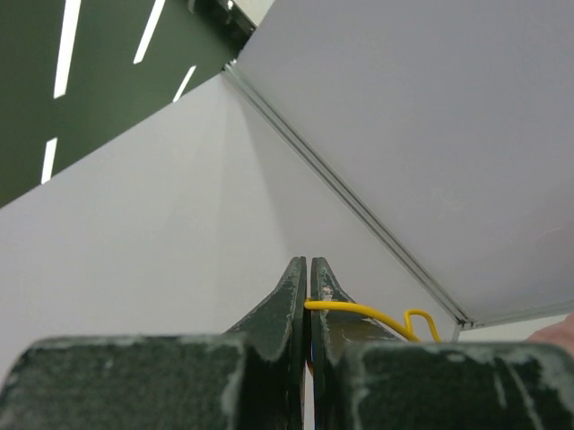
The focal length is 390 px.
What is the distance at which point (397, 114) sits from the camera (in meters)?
0.836

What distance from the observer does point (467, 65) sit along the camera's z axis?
0.702 m

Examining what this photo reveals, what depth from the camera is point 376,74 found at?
809mm

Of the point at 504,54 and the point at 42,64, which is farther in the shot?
the point at 42,64

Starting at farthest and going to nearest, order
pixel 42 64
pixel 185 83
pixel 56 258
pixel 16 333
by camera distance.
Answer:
pixel 185 83 > pixel 42 64 > pixel 56 258 > pixel 16 333

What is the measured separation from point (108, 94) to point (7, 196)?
1083 mm

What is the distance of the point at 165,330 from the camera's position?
0.693 meters

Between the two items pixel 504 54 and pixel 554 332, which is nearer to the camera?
pixel 504 54

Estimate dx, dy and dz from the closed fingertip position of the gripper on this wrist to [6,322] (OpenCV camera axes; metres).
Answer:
(-0.416, 0.137, 0.440)

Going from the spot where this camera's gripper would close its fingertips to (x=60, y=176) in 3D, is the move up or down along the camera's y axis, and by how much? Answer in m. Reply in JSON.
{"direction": "up", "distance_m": 0.088}

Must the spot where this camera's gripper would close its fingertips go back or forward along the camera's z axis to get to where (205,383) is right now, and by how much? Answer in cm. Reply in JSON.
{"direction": "back", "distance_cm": 11.7}

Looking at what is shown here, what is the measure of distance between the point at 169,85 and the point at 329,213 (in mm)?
3217

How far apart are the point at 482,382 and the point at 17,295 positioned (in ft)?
2.372

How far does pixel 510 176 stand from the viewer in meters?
0.776

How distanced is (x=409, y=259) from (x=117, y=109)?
3.077m

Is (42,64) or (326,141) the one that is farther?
(42,64)

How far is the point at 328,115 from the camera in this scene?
3.070ft

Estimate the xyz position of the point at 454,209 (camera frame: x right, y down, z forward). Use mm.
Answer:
(400, -14, 897)

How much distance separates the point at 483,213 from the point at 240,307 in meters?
0.582

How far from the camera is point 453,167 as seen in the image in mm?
837

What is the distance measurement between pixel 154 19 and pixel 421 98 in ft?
8.914

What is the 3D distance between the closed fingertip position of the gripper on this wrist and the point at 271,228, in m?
0.740

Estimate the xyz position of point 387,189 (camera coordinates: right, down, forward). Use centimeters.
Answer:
(25.7, -6.5, 97.0)

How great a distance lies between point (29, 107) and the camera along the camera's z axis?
8.603 feet

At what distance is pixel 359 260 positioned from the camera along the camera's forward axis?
3.231ft

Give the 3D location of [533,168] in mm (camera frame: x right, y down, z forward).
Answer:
(495, -93, 742)

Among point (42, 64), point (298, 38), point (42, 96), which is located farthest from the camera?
point (42, 96)
